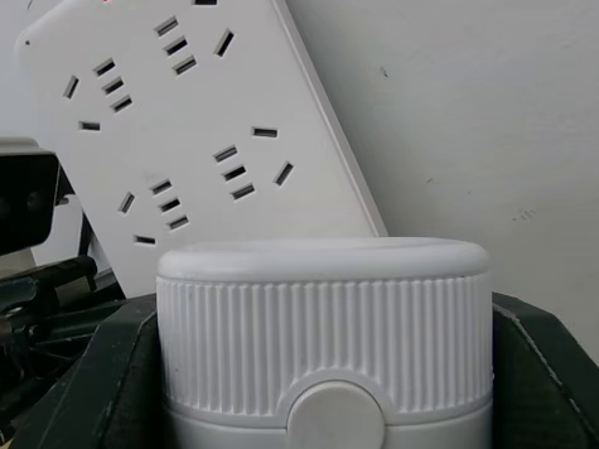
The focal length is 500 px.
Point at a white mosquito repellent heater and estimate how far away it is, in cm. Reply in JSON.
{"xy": [327, 362], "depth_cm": 7.1}
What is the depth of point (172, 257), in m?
0.077
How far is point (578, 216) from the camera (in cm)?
18.6
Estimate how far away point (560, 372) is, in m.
0.065
